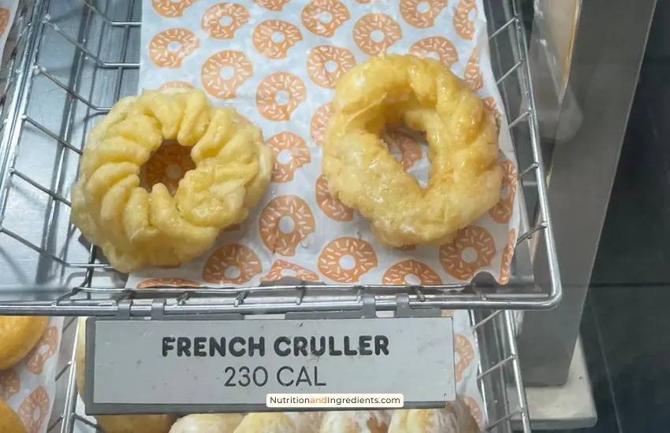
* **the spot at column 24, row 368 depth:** 478 millimetres
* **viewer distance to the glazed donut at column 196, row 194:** 419 millimetres
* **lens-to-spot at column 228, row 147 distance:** 432 millimetres
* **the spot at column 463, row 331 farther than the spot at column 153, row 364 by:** 134 millimetres
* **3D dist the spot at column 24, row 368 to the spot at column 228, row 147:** 155 millimetres
